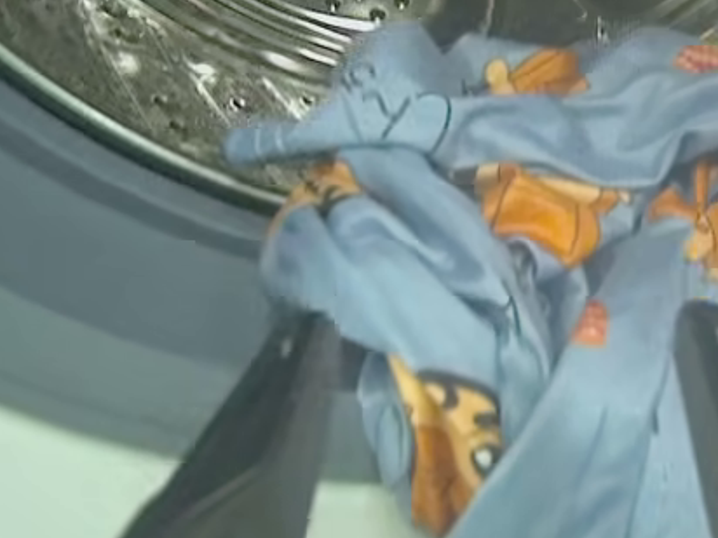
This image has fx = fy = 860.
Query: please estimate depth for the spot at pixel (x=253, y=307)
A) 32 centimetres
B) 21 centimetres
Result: B
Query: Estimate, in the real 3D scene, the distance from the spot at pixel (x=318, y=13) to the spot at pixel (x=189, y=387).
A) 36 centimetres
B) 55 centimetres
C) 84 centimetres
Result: A
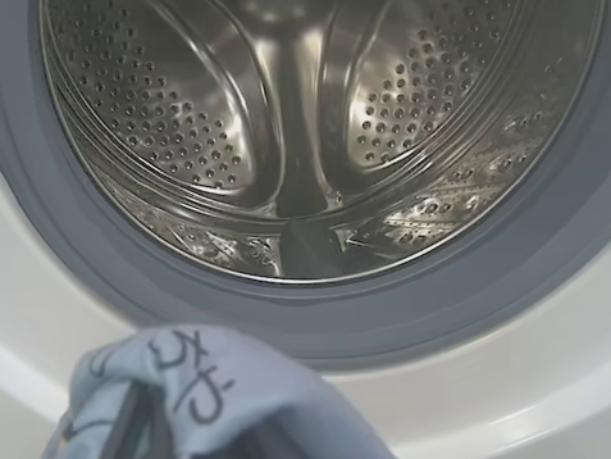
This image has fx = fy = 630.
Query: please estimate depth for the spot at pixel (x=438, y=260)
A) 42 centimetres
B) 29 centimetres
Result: A
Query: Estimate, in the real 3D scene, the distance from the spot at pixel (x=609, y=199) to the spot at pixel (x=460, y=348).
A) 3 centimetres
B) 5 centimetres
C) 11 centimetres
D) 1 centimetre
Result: C
